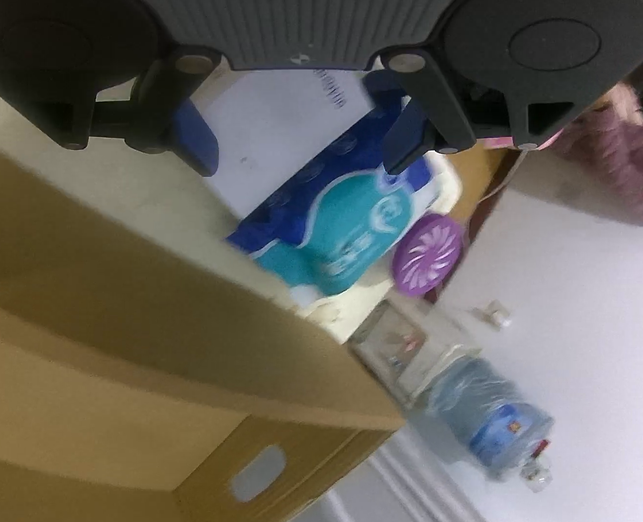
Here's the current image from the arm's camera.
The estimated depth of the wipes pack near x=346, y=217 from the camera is 190 mm.
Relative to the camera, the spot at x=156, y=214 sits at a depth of 192 mm.
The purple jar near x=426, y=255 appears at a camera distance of 267 mm.
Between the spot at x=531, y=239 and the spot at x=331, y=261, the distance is 1137 mm.
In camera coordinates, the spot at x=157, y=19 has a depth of 43 mm.
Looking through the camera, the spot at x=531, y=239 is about 1083 mm away.
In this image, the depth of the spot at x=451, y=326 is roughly 1124 mm.
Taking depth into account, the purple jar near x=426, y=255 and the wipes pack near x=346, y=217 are 104 mm apart.
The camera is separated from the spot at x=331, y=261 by 199 mm.
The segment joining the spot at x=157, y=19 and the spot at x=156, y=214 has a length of 165 mm.
